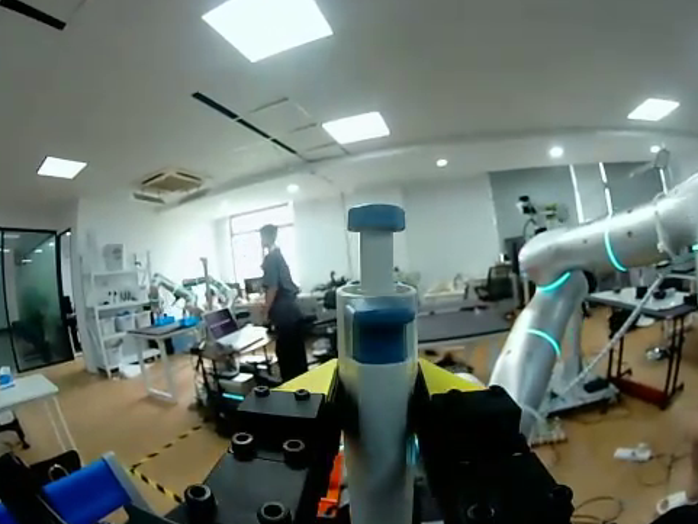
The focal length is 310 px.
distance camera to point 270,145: 10.7 feet.
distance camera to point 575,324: 6.0 feet.
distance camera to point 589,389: 5.2 feet.
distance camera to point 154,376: 10.7 feet.
